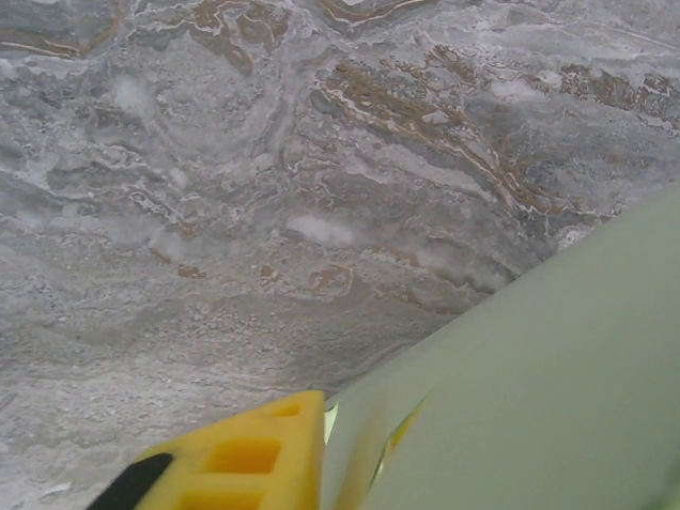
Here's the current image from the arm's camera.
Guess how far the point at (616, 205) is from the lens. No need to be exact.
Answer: 25cm
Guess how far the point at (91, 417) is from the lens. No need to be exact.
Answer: 16cm
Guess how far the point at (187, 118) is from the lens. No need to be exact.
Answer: 20cm
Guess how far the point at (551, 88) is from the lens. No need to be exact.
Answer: 27cm
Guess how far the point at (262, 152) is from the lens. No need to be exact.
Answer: 21cm
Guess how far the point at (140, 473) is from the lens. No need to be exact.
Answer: 6cm
